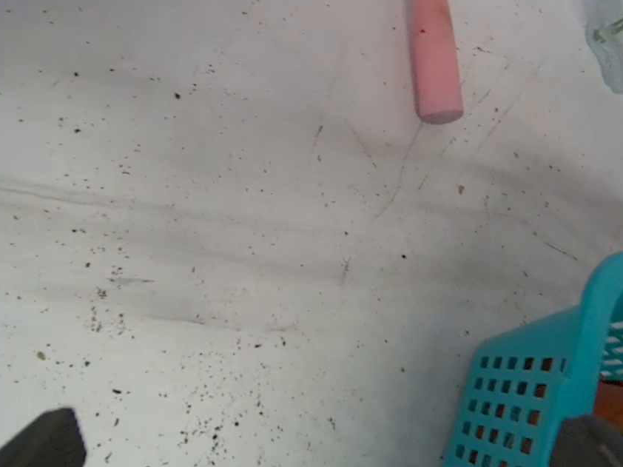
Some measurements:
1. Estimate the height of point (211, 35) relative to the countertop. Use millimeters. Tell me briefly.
Its height is 0 mm.
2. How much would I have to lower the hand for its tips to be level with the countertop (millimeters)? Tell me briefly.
The tips are 152 mm up.
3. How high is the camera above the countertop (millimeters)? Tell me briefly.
It's 249 mm up.
